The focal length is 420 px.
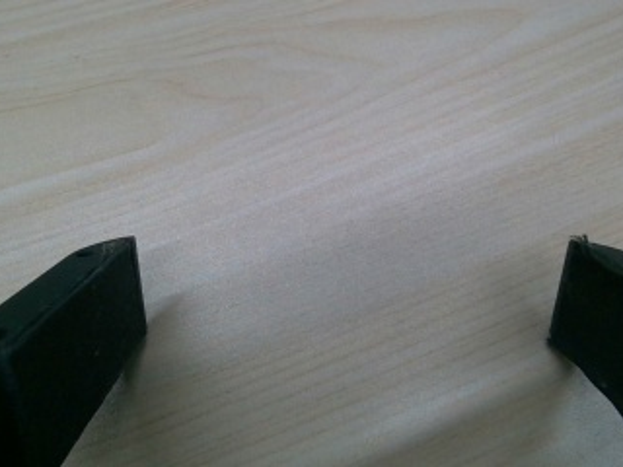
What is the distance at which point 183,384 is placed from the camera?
3.60 inches

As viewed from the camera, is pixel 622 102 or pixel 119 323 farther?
pixel 622 102

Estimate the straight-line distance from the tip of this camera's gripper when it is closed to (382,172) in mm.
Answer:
27

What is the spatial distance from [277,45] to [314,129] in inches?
1.50

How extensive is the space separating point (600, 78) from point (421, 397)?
0.377ft

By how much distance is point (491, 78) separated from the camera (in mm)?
132

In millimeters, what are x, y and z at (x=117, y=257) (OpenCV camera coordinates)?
(-34, 4, 74)

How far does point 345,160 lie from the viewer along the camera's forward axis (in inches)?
4.66

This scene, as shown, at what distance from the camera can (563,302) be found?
3.27 inches

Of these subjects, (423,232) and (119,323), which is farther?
(423,232)

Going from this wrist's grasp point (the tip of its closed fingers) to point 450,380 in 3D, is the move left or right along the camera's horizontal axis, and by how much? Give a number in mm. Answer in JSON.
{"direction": "right", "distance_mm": 21}

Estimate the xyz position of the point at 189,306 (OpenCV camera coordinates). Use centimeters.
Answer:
(-2.9, 1.7, 9.9)

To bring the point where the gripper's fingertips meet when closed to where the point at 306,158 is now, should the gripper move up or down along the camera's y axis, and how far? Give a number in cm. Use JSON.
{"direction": "up", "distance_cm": 2.9}

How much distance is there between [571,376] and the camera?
91mm

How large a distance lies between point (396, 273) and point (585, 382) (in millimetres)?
46

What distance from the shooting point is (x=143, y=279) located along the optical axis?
0.332 feet

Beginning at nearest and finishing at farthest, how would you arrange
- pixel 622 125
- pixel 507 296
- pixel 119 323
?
pixel 119 323 → pixel 507 296 → pixel 622 125

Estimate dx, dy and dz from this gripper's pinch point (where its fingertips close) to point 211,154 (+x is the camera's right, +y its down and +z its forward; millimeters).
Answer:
(-38, -30, 6)

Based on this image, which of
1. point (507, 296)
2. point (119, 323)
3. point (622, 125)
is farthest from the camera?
point (622, 125)

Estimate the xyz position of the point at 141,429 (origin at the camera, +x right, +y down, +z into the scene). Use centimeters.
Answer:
(-3.6, 4.1, 8.8)

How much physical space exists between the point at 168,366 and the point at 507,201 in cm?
9.4

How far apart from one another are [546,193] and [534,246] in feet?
0.056

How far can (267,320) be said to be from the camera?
98 millimetres

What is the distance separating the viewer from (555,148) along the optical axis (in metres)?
0.119

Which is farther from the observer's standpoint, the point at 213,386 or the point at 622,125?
the point at 622,125

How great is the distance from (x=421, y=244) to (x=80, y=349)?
0.253ft

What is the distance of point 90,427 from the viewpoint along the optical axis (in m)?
0.088
